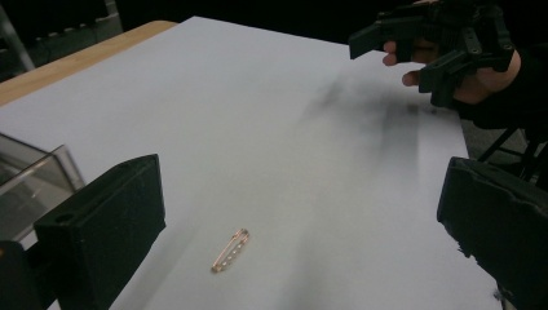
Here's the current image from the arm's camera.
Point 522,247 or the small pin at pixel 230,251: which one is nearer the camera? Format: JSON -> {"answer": "point 522,247"}
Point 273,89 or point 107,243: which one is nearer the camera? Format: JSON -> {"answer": "point 107,243"}
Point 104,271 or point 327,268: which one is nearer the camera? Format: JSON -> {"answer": "point 104,271"}
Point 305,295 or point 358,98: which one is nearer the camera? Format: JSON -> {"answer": "point 305,295"}
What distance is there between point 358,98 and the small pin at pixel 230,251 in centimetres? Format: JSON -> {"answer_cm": 27.0}
